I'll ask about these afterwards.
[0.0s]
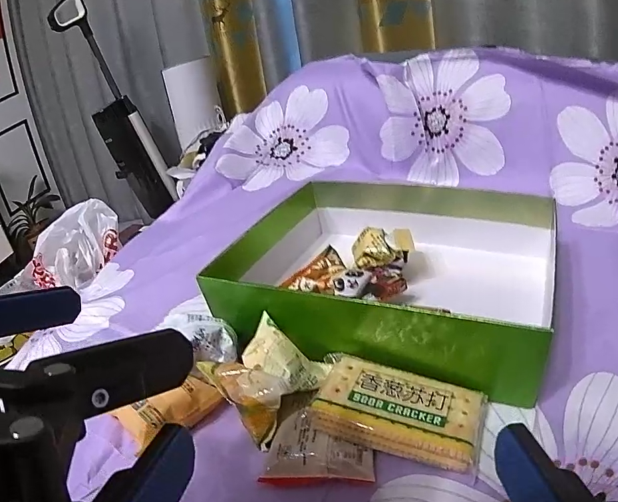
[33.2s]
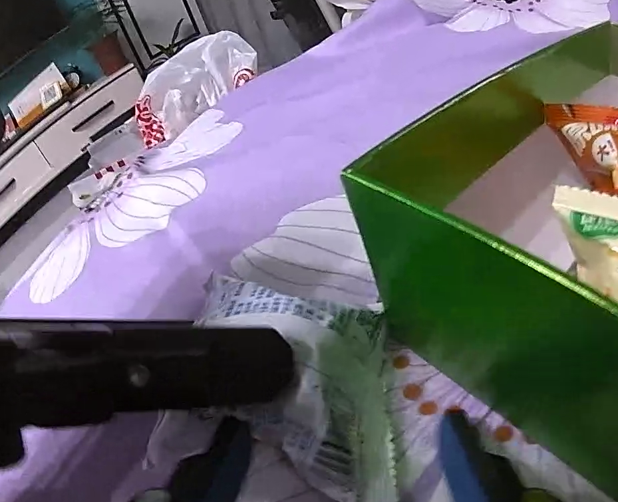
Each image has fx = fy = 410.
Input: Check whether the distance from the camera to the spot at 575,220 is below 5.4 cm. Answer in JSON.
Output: {"value": false}
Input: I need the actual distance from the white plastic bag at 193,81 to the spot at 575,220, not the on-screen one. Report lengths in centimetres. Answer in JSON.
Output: {"value_cm": 69.1}
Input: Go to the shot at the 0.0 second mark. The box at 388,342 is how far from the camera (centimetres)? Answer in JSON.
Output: {"value_cm": 25.9}
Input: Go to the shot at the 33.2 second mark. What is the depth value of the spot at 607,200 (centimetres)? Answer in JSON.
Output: {"value_cm": 8.5}
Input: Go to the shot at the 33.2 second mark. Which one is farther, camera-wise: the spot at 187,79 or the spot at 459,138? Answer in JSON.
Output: {"value": "spot at 187,79"}
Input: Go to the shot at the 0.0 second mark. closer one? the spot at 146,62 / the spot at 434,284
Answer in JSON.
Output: {"value": "spot at 434,284"}
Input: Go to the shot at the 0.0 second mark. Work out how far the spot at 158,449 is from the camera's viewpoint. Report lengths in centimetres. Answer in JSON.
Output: {"value_cm": 9.0}
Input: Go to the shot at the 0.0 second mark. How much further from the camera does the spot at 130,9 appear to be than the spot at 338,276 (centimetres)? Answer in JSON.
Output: {"value_cm": 98.8}
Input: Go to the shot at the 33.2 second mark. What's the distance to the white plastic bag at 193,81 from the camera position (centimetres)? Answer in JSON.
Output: {"value_cm": 65.1}
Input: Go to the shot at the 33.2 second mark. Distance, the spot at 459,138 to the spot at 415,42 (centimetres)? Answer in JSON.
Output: {"value_cm": 28.7}
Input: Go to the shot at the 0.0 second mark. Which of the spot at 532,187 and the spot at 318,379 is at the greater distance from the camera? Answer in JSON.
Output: {"value": "spot at 532,187"}
